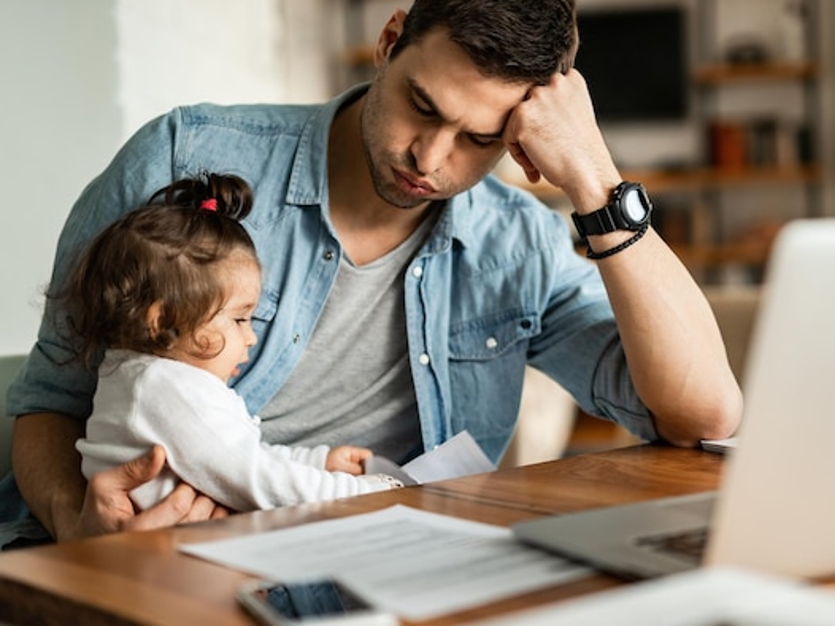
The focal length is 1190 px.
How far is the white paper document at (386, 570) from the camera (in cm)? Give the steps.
Edges: (182, 547), (590, 573)
True size ~ 27.6 cm
Size in pixels = sqrt((590 - 182)**2 + (573 - 547)**2) = 409 px
Depth = focal length * true size / size in pixels = 1190 * 27.6 / 409 = 80.3 cm
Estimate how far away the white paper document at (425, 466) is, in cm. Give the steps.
Edges: (364, 473), (483, 451)
True size ~ 13.9 cm
Size in pixels = sqrt((483 - 364)**2 + (473 - 451)**2) = 121 px
Depth = focal length * true size / size in pixels = 1190 * 13.9 / 121 = 136.7 cm
